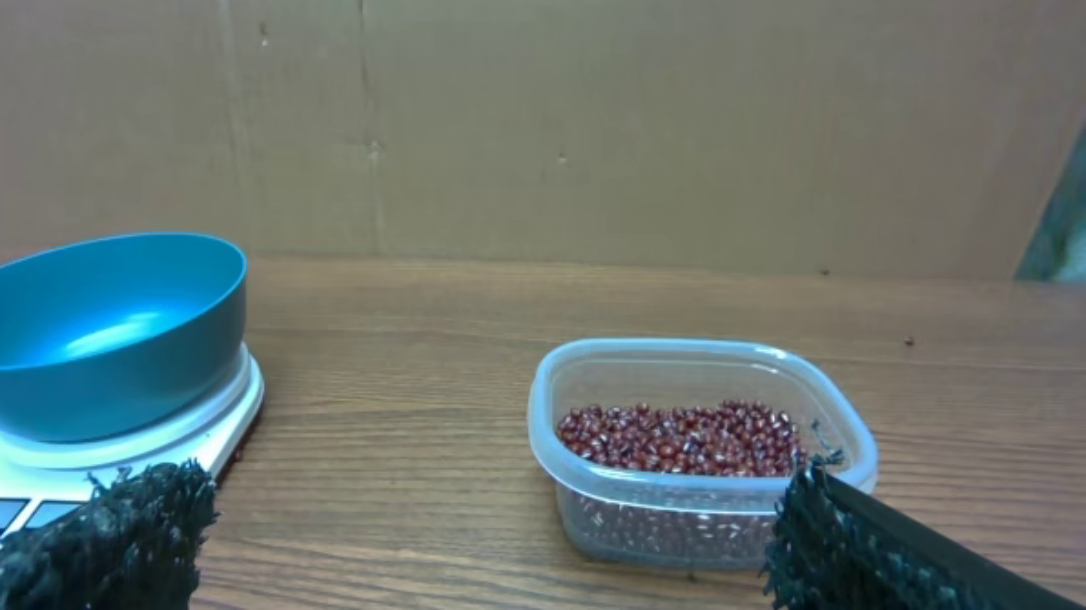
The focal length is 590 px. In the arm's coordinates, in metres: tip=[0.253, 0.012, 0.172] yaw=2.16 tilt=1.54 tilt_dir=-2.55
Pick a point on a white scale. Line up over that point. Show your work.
White scale: pixel (6, 483)
Where the gripper would land: below the image
Error right in the image ≈ -0.264 m
Error up in the image ≈ 0.161 m
Image right, in the arm's axes = (cos(yaw), sin(yaw)) = (cos(2.16), sin(2.16)) = (-0.556, 0.831)
Image up, in the arm's axes = (-sin(yaw), cos(yaw)) = (-0.831, -0.556)
Move = error right × image right + error up × image up = -0.264 × (-0.556, 0.831) + 0.161 × (-0.831, -0.556) = (0.013, -0.309) m
New position = tip + move = (0.253, 0.012) + (0.013, -0.309) = (0.266, -0.297) m
Length of the move = √(0.013² + (-0.309)²) = 0.309 m
Lined up before moving (within 0.02 m)? 0.309 ≥ 0.02, so no
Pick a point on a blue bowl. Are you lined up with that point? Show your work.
Blue bowl: pixel (88, 335)
Where the gripper would land: below the image
Error right in the image ≈ -0.282 m
Error up in the image ≈ 0.270 m
Image right, in the arm's axes = (cos(yaw), sin(yaw)) = (cos(2.16), sin(2.16)) = (-0.556, 0.831)
Image up, in the arm's axes = (-sin(yaw), cos(yaw)) = (-0.831, -0.556)
Move = error right × image right + error up × image up = -0.282 × (-0.556, 0.831) + 0.270 × (-0.831, -0.556) = (-0.068, -0.384) m
New position = tip + move = (0.253, 0.012) + (-0.068, -0.384) = (0.185, -0.372) m
Length of the move = √((-0.068)² + (-0.384)²) = 0.390 m
Lined up (within 0.02 m)? 0.390 ≥ 0.02, so no
